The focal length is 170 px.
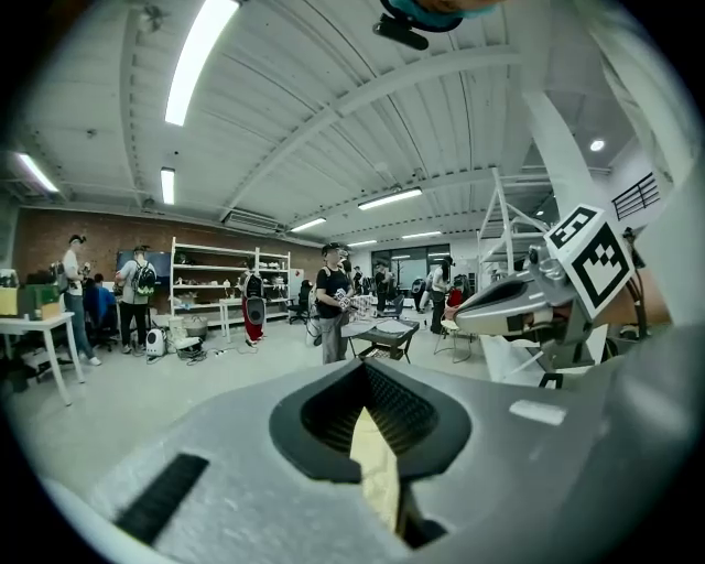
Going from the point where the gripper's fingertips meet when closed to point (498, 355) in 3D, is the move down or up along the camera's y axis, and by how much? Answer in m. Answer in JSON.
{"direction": "down", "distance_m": 0.932}

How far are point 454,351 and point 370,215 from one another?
12.295ft

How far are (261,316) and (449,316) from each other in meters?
3.367

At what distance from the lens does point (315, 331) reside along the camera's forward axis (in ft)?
5.805

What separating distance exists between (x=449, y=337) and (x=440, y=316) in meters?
0.468

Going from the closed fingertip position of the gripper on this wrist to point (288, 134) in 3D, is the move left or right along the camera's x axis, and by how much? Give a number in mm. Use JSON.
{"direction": "left", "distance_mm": 908}

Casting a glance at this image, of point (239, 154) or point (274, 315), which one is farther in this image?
point (274, 315)

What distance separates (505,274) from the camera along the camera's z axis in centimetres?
184.4

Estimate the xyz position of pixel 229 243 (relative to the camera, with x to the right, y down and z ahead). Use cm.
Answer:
(-344.2, -89.8, 371.2)

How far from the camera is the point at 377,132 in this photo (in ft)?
5.553

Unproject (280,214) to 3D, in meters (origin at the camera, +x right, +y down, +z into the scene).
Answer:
(-2.078, -1.675, 3.975)

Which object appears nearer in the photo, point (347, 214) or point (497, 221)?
point (497, 221)

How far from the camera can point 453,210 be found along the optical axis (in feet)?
12.587

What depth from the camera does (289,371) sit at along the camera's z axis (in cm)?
185.0

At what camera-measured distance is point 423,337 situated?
3012mm

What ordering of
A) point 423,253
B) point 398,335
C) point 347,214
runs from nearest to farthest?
point 398,335
point 347,214
point 423,253

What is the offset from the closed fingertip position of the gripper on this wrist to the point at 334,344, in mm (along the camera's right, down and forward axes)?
(-279, 670, 1608)

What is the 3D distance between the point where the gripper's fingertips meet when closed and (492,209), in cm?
215.2

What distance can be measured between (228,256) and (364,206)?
364.9 centimetres

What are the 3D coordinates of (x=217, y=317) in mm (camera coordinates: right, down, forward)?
(-3452, 979, 3266)

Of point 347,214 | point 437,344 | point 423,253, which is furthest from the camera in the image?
point 423,253

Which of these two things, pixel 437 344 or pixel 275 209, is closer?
pixel 437 344

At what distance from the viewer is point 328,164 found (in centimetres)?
229.7

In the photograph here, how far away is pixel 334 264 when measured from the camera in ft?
5.872

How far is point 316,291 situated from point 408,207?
331.6 centimetres

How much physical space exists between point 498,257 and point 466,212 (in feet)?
8.625

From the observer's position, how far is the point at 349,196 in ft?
10.976
